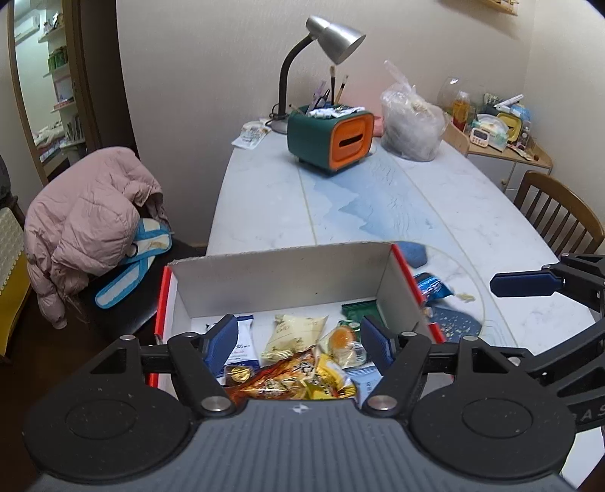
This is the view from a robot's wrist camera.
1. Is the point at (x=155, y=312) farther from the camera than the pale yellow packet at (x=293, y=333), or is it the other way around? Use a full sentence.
Of the pair the point at (x=155, y=312) and the pale yellow packet at (x=293, y=333), the one farther out is the point at (x=155, y=312).
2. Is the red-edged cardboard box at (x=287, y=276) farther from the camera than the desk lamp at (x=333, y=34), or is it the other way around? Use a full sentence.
Of the pair the red-edged cardboard box at (x=287, y=276) and the desk lamp at (x=333, y=34), the one farther out is the desk lamp.
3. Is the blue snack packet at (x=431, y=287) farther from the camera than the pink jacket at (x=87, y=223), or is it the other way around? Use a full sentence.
Of the pair the blue snack packet at (x=431, y=287) and the pink jacket at (x=87, y=223), the one farther out is the pink jacket.
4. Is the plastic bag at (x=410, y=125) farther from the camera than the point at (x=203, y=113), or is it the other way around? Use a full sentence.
Of the pair the plastic bag at (x=410, y=125) and the point at (x=203, y=113), the one farther out is the point at (x=203, y=113).
